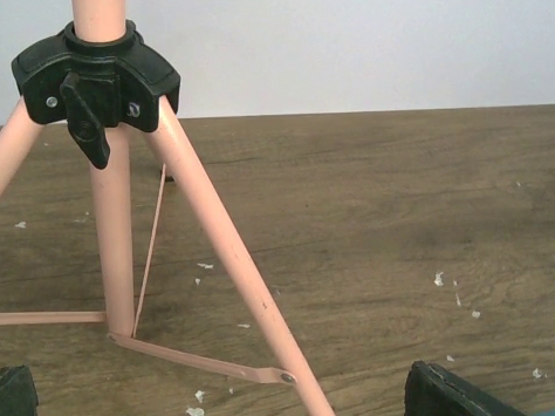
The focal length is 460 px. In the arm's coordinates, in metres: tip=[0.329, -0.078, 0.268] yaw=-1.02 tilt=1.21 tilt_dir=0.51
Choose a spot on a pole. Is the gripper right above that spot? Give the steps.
Pole: at (114, 234)
Going straight down, the gripper lands: below the image
Error right in the image ≈ -0.048 m
Error up in the image ≈ 0.127 m
Image right, in the arm's axes = (cos(yaw), sin(yaw)) = (cos(-1.02), sin(-1.02)) = (0.523, -0.852)
Image up, in the arm's axes = (-sin(yaw), cos(yaw)) = (0.852, 0.523)
Move = error right × image right + error up × image up = -0.048 × (0.523, -0.852) + 0.127 × (0.852, 0.523) = (0.083, 0.107) m
Goal = tip + move = (0.329, -0.078) + (0.083, 0.107) = (0.412, 0.029) m
Distance to move = √(0.083² + 0.107²) = 0.135 m
Lined up (within 0.02 m)? 0.135 ≥ 0.02, so no
